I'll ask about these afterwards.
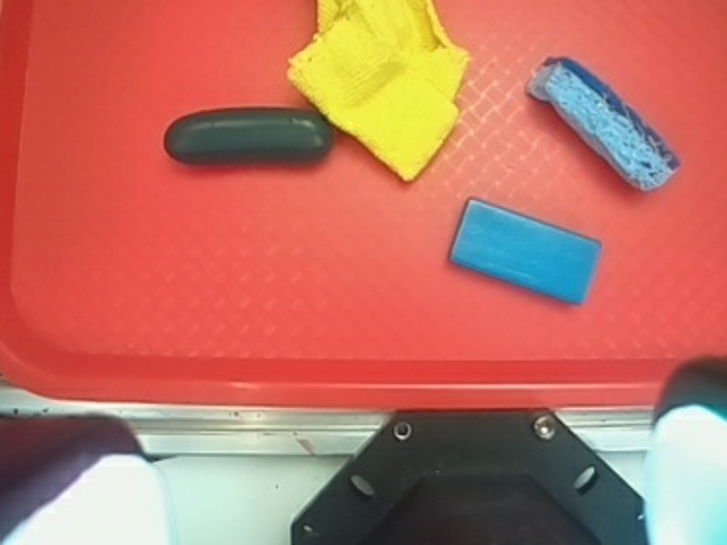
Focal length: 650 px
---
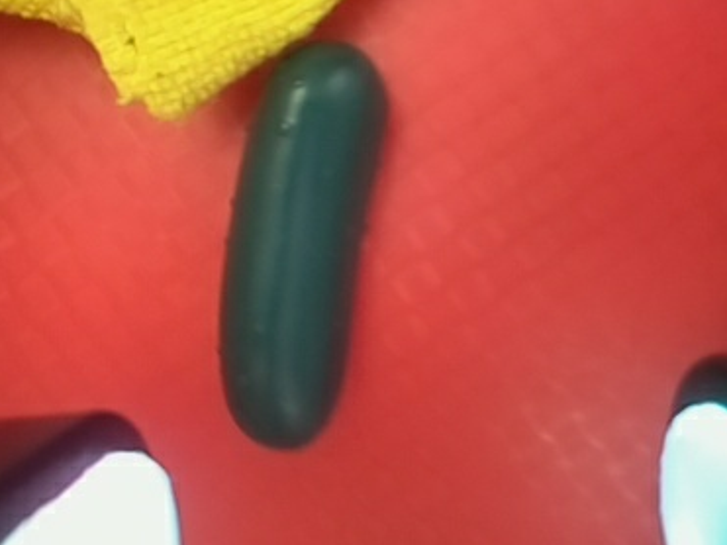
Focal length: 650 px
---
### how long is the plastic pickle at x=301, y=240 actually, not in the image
7.5 cm

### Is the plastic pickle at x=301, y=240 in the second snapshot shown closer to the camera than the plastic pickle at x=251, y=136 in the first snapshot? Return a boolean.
true

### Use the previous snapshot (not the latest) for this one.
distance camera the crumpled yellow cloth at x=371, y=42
25.5 cm

